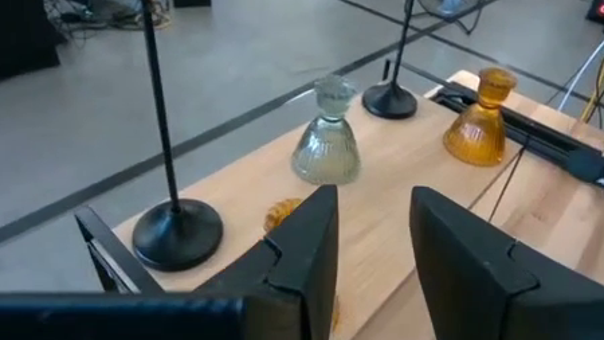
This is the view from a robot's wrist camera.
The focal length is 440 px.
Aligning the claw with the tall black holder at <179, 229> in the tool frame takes 13.0 centimetres to the left and 12.8 centimetres down.
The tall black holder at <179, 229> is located 25.9 centimetres from the end effector's fingertips.
